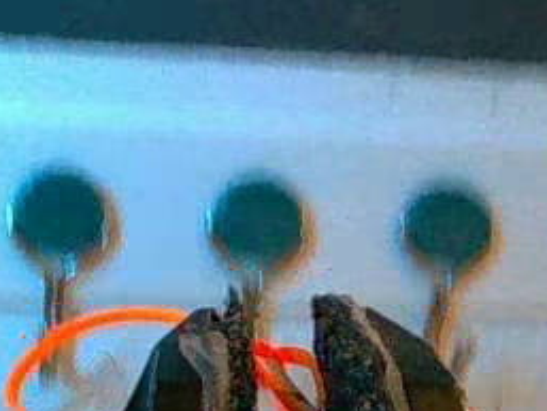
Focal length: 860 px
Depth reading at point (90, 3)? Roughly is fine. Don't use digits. nineteen centimetres
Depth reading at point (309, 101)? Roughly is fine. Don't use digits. twenty centimetres
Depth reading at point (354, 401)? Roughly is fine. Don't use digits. nine centimetres
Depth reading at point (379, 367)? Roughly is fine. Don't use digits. nine centimetres
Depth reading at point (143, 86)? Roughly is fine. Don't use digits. nineteen centimetres
